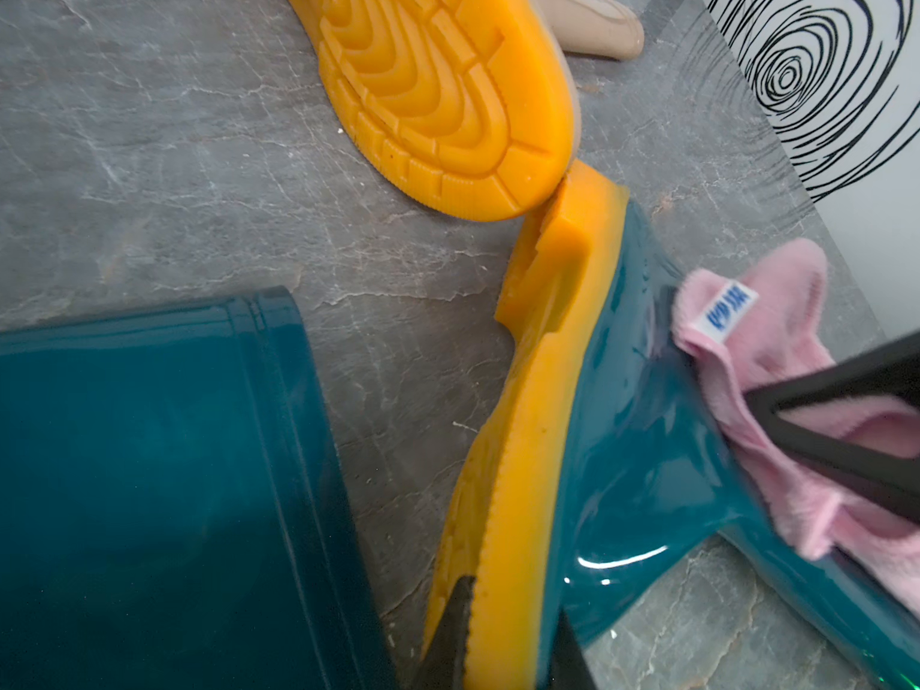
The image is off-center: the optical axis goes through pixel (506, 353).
vector from the fingertips to the orange sole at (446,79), camera axes (x right, y down, z forward), in inches?

(-0.8, -5.7, 1.9)

